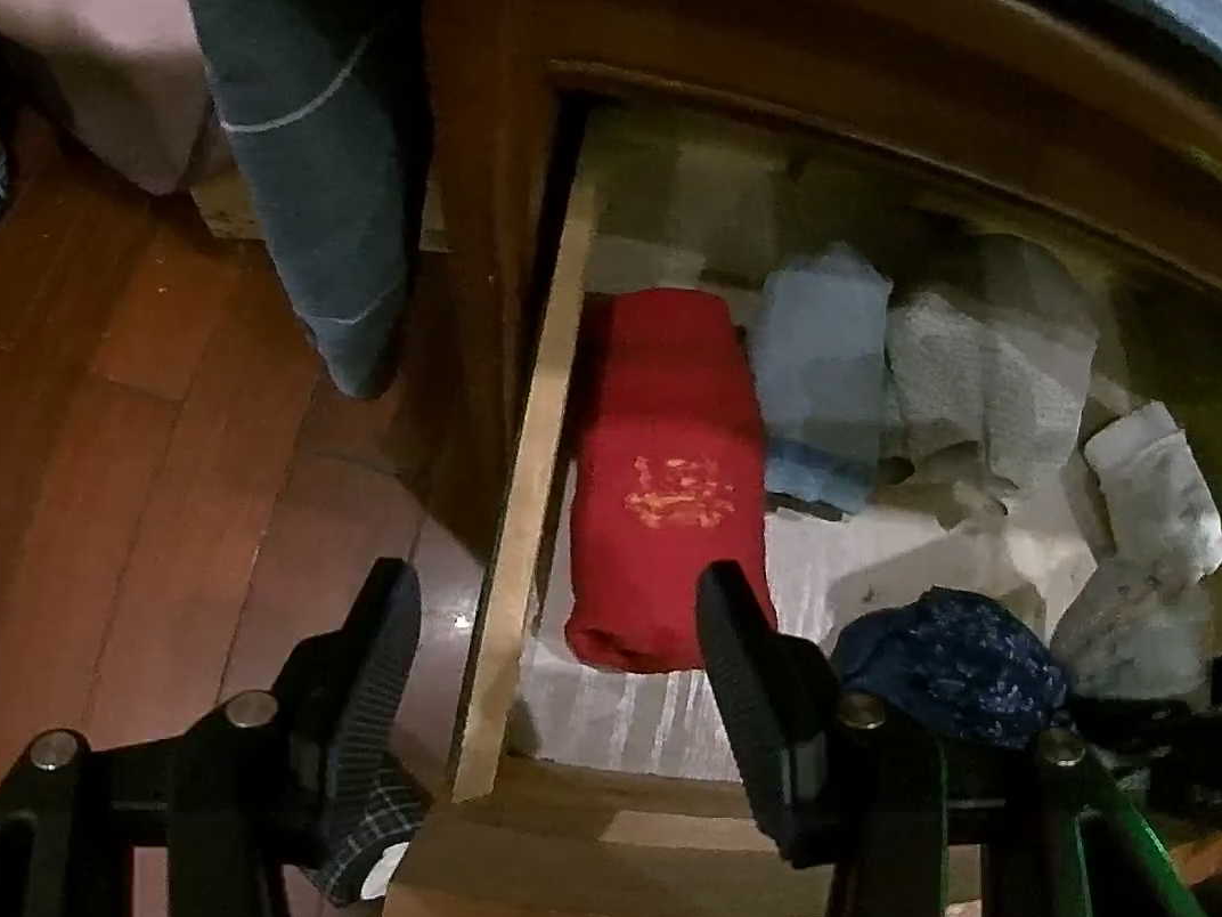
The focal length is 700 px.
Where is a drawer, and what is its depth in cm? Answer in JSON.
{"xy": [556, 862], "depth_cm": 13.3}
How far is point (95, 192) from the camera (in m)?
0.625
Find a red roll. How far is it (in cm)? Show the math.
Location: (670, 424)
Endpoints: (669, 289), (669, 671)
Size in the image = 671 − 289 = 382 px
Actual size ≈ 13.0 cm
Depth = focal length × actual size ÷ size in the image = 700 × 13.0 ÷ 382 = 23.8 cm
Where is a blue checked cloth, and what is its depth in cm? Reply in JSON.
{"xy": [310, 17], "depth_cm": 13.1}
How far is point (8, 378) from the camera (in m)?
0.539
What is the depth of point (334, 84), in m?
0.156
